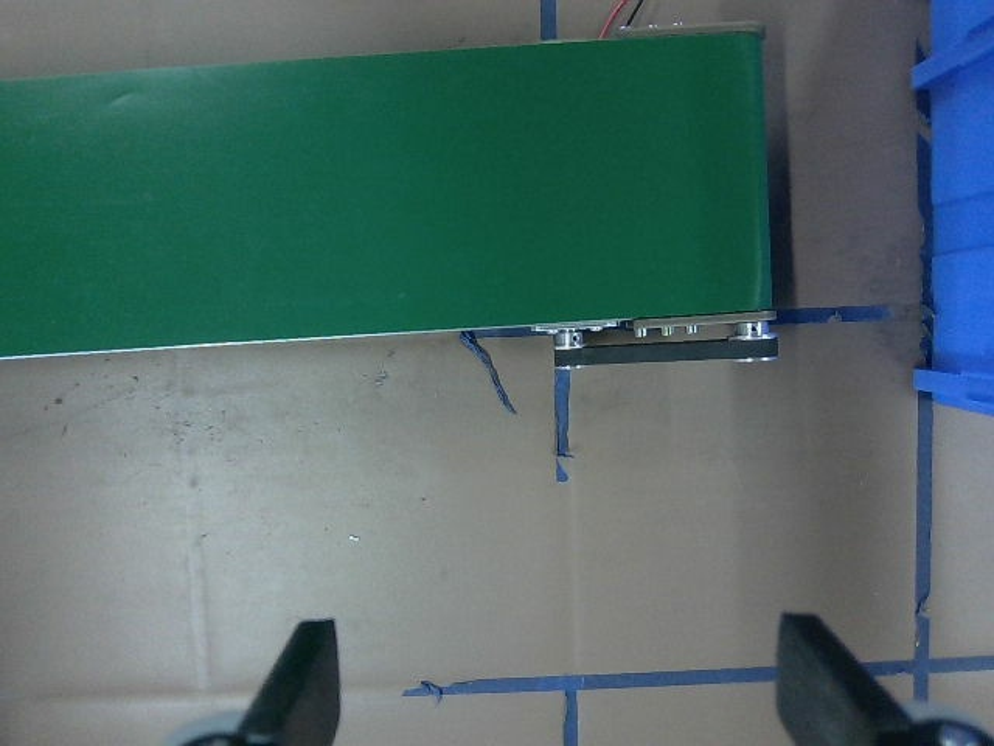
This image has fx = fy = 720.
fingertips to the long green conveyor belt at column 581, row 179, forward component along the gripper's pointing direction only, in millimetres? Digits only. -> 249
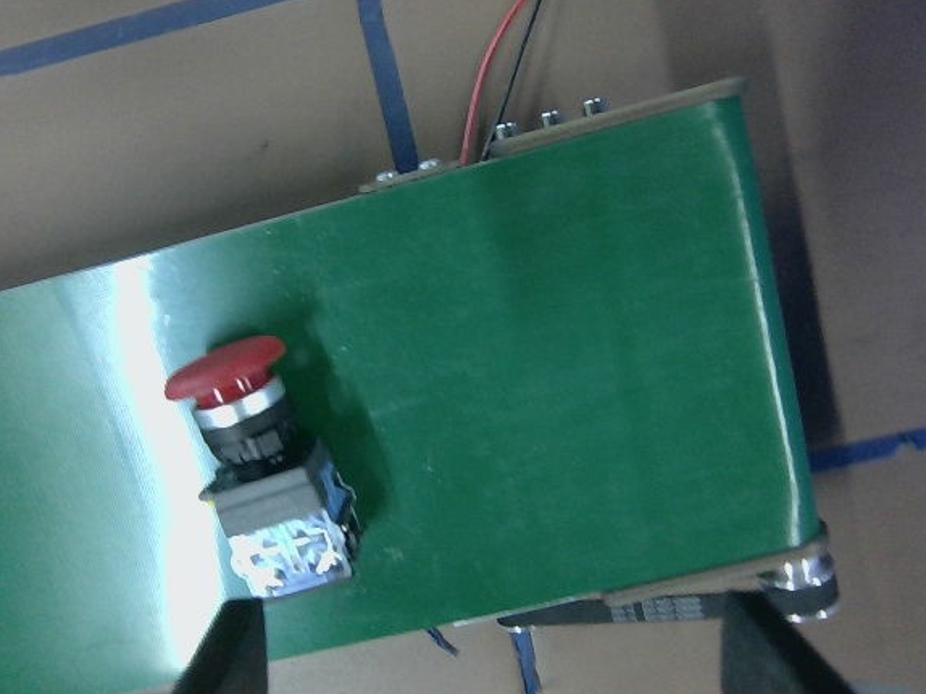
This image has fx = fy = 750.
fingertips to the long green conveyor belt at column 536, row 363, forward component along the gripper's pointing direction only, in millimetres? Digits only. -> 93
